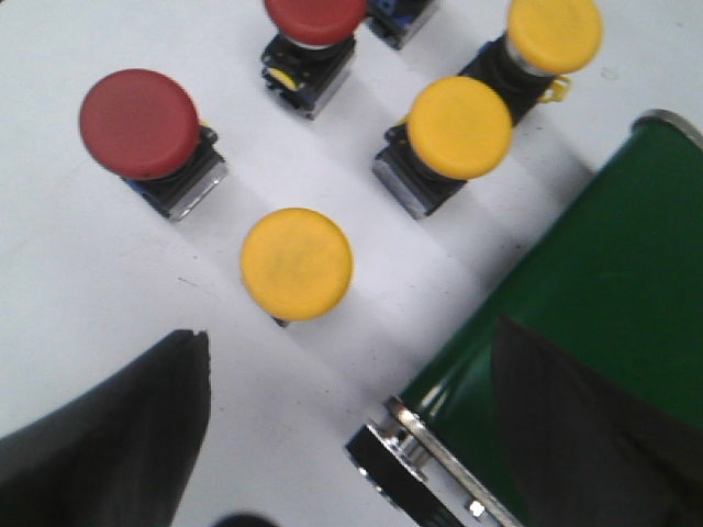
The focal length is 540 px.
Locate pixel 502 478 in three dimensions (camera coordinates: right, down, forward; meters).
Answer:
(0.050, 0.079, 0.182)

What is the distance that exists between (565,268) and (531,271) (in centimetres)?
1.2

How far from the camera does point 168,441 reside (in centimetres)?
9.3

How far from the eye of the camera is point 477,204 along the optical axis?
0.27m

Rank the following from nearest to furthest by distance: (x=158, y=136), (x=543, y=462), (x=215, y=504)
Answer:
1. (x=543, y=462)
2. (x=158, y=136)
3. (x=215, y=504)

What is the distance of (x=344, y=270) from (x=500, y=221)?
11.8cm

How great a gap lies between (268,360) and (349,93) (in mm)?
136

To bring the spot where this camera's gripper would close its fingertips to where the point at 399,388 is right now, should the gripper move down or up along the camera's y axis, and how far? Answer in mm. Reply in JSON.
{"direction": "down", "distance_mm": 35}

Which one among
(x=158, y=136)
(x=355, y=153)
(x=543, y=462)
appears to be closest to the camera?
(x=543, y=462)

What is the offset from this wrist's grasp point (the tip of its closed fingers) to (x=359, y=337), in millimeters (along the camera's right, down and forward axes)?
(4, 12, 138)

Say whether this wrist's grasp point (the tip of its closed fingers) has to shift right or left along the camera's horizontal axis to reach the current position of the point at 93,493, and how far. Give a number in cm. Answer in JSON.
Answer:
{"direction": "left", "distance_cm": 3.1}

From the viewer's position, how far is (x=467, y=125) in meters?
0.20

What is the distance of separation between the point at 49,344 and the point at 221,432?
0.08 meters

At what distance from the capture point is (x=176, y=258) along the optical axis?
25.0cm

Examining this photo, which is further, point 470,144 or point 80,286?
point 80,286

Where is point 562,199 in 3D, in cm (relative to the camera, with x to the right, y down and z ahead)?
(10.7, -2.1, 27.6)

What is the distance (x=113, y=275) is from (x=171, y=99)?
0.10 meters

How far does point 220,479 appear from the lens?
0.24 meters

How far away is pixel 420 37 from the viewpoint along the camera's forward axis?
28.1 centimetres

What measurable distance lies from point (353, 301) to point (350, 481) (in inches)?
3.15

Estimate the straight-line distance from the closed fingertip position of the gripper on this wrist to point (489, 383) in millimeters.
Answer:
87

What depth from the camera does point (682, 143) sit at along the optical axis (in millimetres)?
210

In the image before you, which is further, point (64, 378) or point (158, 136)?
point (64, 378)

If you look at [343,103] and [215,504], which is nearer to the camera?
[215,504]

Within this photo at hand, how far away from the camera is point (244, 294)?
0.823 ft

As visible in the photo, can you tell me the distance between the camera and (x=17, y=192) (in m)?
0.24

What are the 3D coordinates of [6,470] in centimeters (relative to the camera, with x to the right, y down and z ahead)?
(-3.9, 2.6, 6.1)
